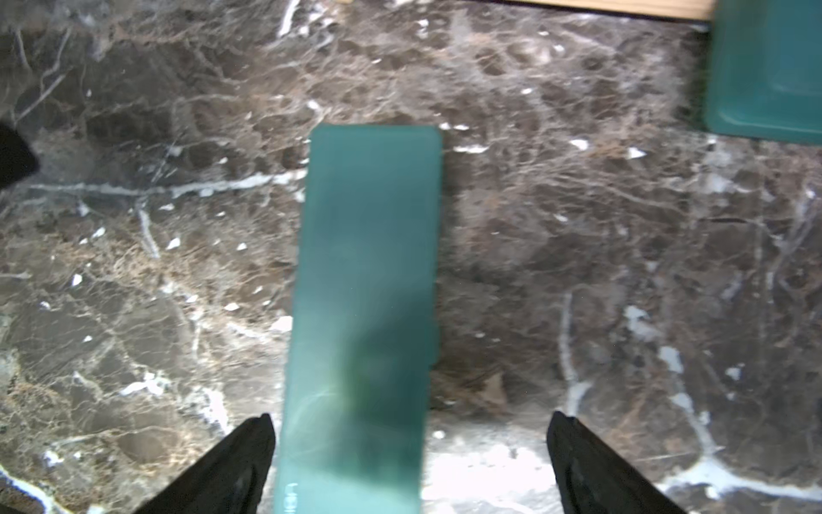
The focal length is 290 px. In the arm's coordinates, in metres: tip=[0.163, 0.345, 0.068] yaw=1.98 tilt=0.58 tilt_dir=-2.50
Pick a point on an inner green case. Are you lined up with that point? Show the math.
Inner green case: at (364, 334)
Where the gripper would land: (420, 389)
Error right in the picture ≈ -0.027 m
Error up in the picture ≈ 0.023 m
Picture right, in the arm's axes = (cos(yaw), sin(yaw)) = (cos(1.98), sin(1.98)) = (-0.398, 0.917)
Picture up, in the arm's axes = (-sin(yaw), cos(yaw)) = (-0.917, -0.398)
Move = error right × picture right + error up × picture up = -0.027 × (-0.398, 0.917) + 0.023 × (-0.917, -0.398) = (-0.010, -0.034) m
Goal = tip + move = (0.163, 0.345) + (-0.010, -0.034) = (0.153, 0.311) m
Length of the move = √((-0.010)² + (-0.034)²) = 0.035 m
Lined up (within 0.02 m)? 0.035 ≥ 0.02, so no
